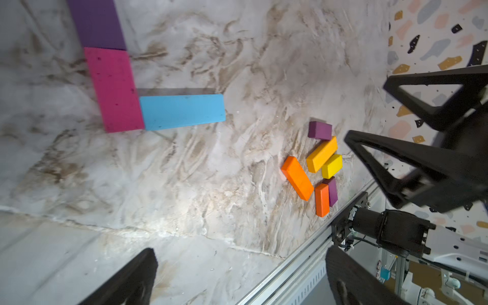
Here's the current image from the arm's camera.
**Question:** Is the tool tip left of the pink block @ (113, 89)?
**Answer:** Nope

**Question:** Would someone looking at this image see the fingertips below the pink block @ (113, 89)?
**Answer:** Yep

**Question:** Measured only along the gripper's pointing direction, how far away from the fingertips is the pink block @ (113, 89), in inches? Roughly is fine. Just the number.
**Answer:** 3

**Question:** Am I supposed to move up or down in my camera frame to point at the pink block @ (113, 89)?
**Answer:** up

